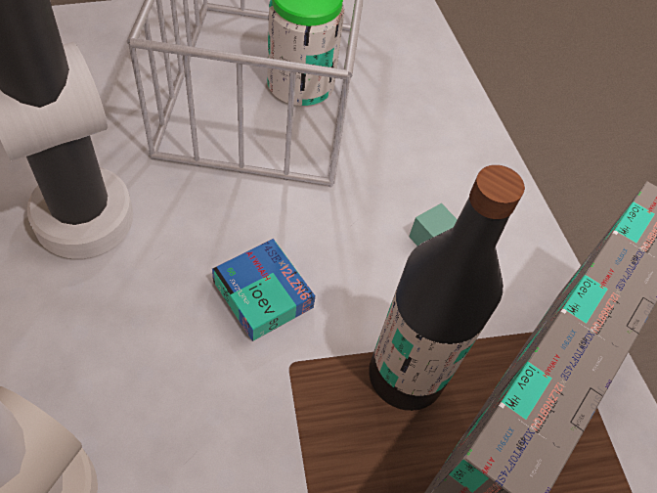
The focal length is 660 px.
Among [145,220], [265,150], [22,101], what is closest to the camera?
[22,101]

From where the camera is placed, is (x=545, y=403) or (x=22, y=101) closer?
(x=545, y=403)

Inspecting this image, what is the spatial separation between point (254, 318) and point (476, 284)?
0.841 ft

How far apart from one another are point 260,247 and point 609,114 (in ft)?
5.016

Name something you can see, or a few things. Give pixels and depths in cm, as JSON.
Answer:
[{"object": "bottle", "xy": [445, 296], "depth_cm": 47.7}, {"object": "box", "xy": [263, 289], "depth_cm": 66.9}]

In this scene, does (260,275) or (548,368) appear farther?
(260,275)

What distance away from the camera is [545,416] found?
44.2cm

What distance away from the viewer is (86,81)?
0.553m

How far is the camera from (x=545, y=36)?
206.6cm

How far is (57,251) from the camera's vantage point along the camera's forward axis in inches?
27.06

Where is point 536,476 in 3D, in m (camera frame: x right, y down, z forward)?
(0.130, 0.144, 0.420)

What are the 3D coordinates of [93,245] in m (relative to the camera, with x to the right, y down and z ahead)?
(-0.243, -0.002, 0.682)

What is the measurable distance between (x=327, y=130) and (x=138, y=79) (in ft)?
0.819

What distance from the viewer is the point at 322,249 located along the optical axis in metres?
0.734

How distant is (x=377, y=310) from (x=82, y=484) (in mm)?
325

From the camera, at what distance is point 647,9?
7.189 feet

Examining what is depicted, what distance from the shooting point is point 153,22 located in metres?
0.915

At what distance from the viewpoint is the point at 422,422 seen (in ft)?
2.089
